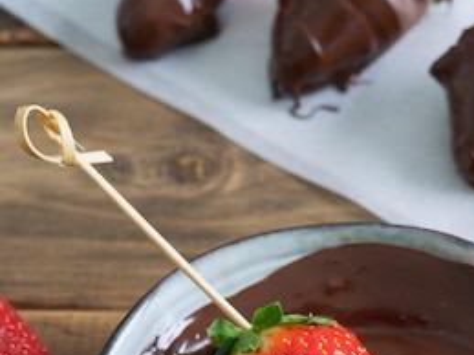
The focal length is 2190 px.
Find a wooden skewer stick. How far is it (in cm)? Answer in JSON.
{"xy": [88, 167], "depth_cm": 50.0}
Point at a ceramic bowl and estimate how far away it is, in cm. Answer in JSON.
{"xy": [271, 260], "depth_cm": 57.1}
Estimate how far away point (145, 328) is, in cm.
55.8
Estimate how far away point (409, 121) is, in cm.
64.5
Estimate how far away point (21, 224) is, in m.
0.63
